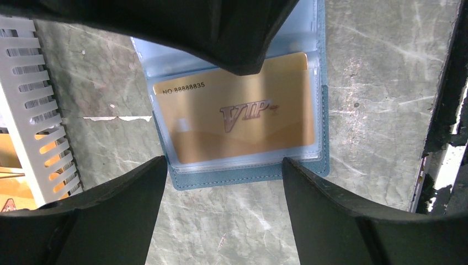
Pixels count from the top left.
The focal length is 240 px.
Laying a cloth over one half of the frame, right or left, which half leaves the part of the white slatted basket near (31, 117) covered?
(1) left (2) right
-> 1
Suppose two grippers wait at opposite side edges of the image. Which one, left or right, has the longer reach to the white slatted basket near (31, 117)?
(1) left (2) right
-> 2
